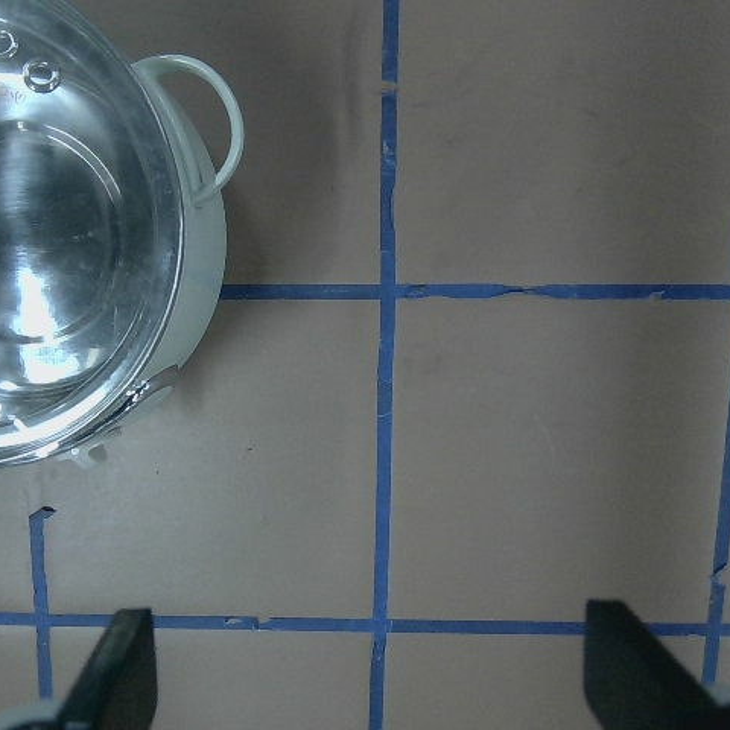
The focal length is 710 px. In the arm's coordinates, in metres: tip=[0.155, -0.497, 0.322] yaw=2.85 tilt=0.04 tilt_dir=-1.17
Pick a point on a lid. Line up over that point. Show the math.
Lid: pixel (52, 291)
Going straight down, the gripper lands at: (344, 412)
Error right in the image ≈ -0.160 m
Error up in the image ≈ 0.084 m
Image right, in the arm's axes = (cos(yaw), sin(yaw)) = (cos(2.85), sin(2.85)) = (-0.958, 0.287)
Image up, in the arm's axes = (-sin(yaw), cos(yaw)) = (-0.287, -0.958)
Move = error right × image right + error up × image up = -0.160 × (-0.958, 0.287) + 0.084 × (-0.287, -0.958) = (0.129, -0.126) m
Target = tip + move = (0.155, -0.497) + (0.129, -0.126) = (0.284, -0.623) m
Length of the move = √(0.129² + (-0.126)²) = 0.180 m
Lined up before the move (within 0.02 m)? 0.180 ≥ 0.02, so no
